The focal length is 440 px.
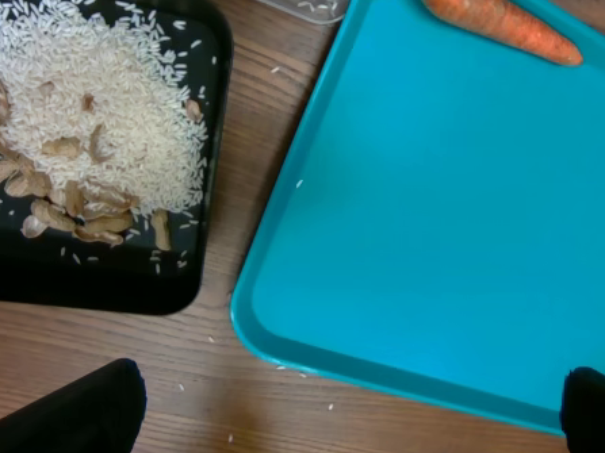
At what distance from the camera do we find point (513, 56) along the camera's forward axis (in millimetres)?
284

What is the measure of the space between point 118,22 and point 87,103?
0.050 m

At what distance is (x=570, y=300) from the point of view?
35.0cm

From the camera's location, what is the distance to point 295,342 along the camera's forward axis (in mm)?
339

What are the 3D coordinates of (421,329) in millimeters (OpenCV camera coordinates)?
(97, 83, 346)

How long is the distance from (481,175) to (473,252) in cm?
6.1

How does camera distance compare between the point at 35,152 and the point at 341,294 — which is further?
the point at 341,294

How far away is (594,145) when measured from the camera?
30.8cm

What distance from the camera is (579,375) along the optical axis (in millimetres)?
83

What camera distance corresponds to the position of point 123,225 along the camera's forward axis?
0.979 feet

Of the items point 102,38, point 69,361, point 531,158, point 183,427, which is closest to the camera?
point 102,38

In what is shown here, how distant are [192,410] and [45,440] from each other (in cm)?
30.9

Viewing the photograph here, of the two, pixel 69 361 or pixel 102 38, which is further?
pixel 69 361

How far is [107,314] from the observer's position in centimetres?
32.4

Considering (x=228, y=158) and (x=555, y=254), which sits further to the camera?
(x=555, y=254)

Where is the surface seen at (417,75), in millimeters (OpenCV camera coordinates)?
(76, -100, 284)

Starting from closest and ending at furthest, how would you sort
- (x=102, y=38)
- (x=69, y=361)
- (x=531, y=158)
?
(x=102, y=38)
(x=531, y=158)
(x=69, y=361)

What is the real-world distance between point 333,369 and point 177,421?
0.129 meters

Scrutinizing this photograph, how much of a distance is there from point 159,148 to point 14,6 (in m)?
0.103

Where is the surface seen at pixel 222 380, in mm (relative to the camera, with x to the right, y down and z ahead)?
(-61, 120, 349)

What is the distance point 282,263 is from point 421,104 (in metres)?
0.146

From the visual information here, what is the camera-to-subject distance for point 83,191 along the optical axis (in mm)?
285

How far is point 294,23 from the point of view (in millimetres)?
273
